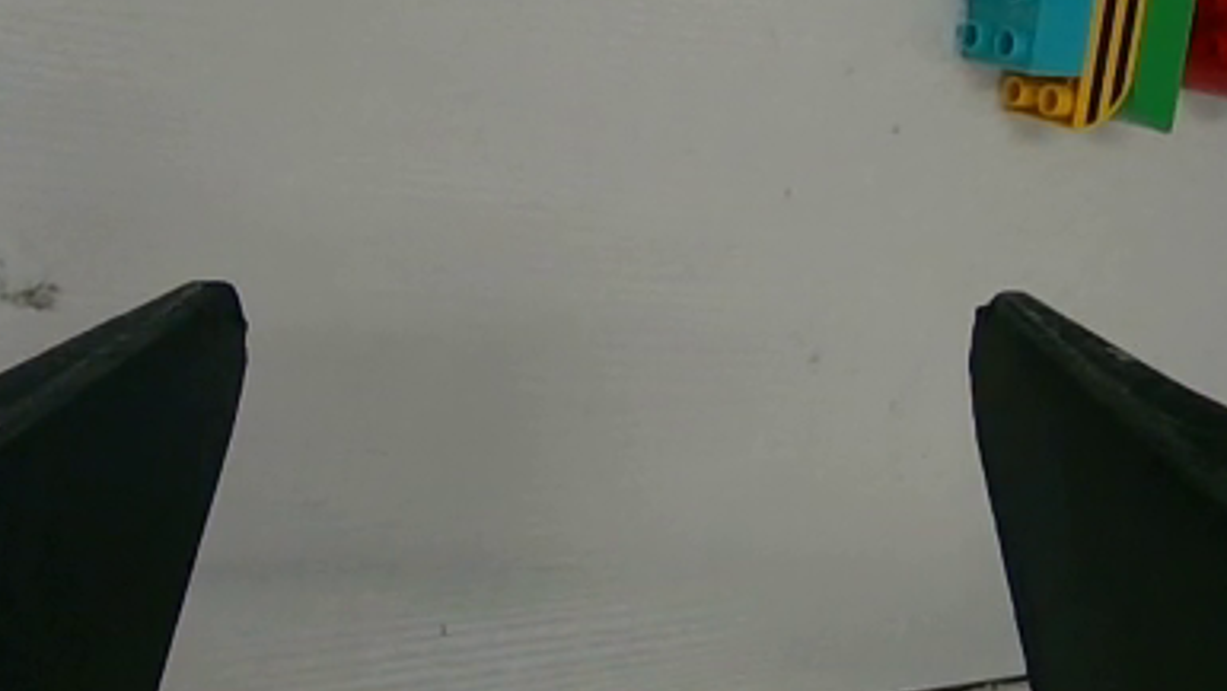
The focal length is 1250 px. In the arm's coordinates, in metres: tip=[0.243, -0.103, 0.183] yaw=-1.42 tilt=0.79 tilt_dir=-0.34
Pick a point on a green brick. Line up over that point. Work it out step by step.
Green brick: pixel (1171, 1)
Spot straight below the gripper: (318, 112)
Offset right in the picture ≈ 0.236 m
Offset up in the picture ≈ 0.024 m
Picture right, in the arm's axes = (cos(yaw), sin(yaw)) = (cos(-1.42), sin(-1.42)) = (0.150, -0.989)
Picture up, in the arm's axes = (-sin(yaw), cos(yaw)) = (0.989, 0.150)
Move = offset right × picture right + offset up × picture up = 0.236 × (0.150, -0.989) + 0.024 × (0.989, 0.150) = (0.059, -0.230) m
Target = tip + move = (0.243, -0.103) + (0.059, -0.230) = (0.302, -0.333) m
Distance to move = √(0.059² + (-0.230)²) = 0.237 m
Already lined up (within 0.02 m)? 0.237 ≥ 0.02, so no
